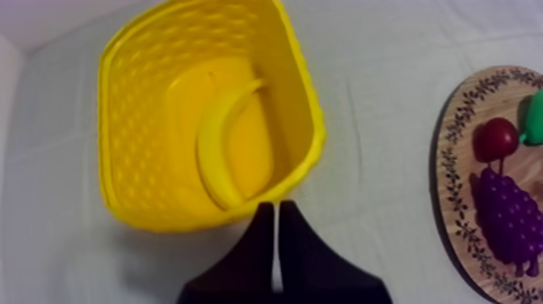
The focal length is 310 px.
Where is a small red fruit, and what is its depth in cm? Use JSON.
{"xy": [496, 139], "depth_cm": 28.3}
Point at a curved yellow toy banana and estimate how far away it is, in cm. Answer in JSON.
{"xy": [227, 109], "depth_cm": 35.5}
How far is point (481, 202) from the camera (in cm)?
28.7
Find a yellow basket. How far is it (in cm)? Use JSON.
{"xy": [212, 124], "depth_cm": 35.2}
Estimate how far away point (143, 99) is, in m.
0.33
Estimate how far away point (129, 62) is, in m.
0.30
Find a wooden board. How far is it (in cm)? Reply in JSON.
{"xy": [490, 96], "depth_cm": 32.9}
